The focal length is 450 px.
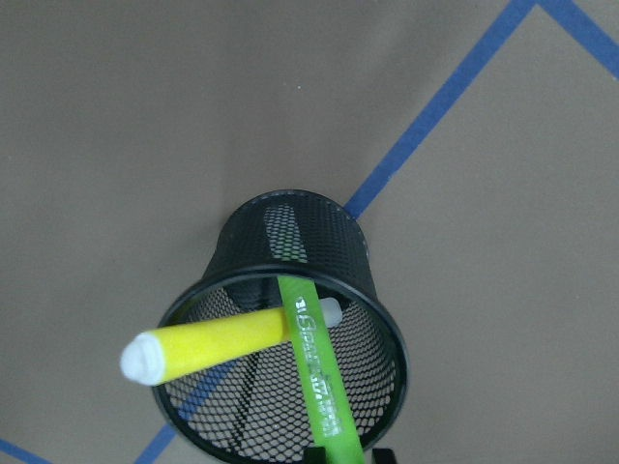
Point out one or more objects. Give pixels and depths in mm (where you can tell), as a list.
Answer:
- green pen (319, 377): 170 mm
- black mesh cup (289, 242)
- yellow pen (214, 345): 153 mm

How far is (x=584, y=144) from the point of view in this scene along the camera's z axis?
21.9cm

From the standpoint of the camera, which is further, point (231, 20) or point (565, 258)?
point (565, 258)

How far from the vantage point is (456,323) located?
257mm

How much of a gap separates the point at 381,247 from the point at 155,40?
150mm

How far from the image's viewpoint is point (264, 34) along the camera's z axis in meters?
0.20

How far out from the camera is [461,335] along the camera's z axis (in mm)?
260

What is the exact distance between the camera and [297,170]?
22.5 centimetres

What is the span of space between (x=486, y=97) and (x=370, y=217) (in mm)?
80

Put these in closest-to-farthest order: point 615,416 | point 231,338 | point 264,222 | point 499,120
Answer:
point 231,338, point 264,222, point 499,120, point 615,416

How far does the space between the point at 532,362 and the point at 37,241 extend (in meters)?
0.29

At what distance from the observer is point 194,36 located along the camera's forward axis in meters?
0.20

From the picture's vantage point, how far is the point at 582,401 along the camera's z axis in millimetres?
276

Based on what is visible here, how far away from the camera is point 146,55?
0.677 feet

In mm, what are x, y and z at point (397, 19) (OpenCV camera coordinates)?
(39, -94, 200)

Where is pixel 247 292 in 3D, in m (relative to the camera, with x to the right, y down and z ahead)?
(-0.034, 0.034, 0.243)

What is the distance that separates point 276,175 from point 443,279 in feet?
0.35

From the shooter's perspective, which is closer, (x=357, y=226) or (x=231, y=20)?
(x=231, y=20)
